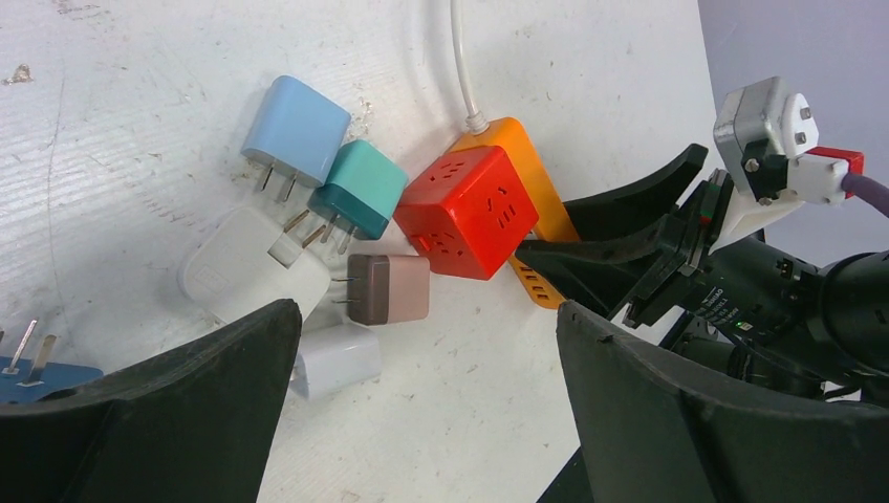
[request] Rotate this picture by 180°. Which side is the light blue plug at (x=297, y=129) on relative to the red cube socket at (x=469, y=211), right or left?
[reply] right
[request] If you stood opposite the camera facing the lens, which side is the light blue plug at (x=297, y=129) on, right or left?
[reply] right
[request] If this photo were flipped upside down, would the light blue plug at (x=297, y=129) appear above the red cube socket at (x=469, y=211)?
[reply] no
